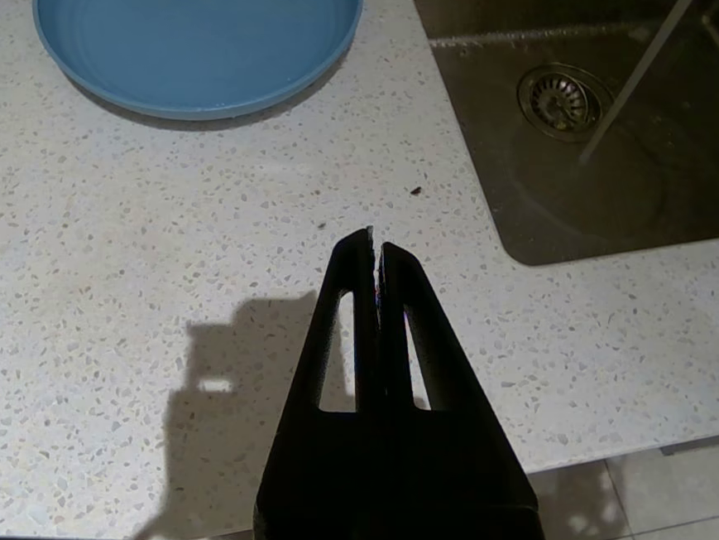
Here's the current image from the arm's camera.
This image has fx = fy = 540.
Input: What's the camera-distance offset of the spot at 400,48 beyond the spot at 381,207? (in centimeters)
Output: 5.7 cm
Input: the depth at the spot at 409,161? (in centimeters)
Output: 32.2 cm
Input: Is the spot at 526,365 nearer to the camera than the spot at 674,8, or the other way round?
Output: The spot at 526,365
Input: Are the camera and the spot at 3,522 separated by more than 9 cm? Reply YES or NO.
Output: YES
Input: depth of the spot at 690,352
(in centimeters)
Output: 29.2 cm
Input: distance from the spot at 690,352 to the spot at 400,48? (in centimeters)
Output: 25.0 cm
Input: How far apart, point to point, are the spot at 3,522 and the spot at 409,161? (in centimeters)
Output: 27.2 cm
